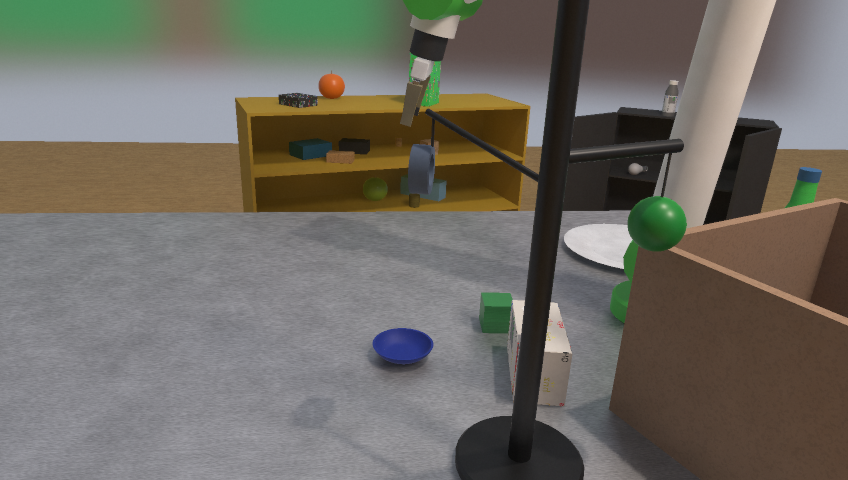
### Measure the straight-line distance from the ball at <657, 223> to the block at <495, 312>. [inches] Leave out the unit.
14.0

### Find the distance between the bowl at <402, 345> and the camera. [inches] Leave out the unit.
32.1

### Quick one: depth of point <660, 375> in inches? Leave out the unit.
24.8

### Estimate depth: the block at <495, 312>. [inches] Leave out the unit.
33.5

### How much more distant than point <669, 369> is point <460, 198> in inches? Leave out the unit.
55.8

